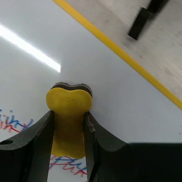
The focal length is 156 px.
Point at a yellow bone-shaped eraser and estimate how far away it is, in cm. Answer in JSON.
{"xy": [68, 106], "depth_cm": 13.4}
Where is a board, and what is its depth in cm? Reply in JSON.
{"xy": [115, 91], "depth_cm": 15.4}
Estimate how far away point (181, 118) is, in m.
0.174
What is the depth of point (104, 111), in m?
0.162
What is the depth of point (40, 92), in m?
0.154
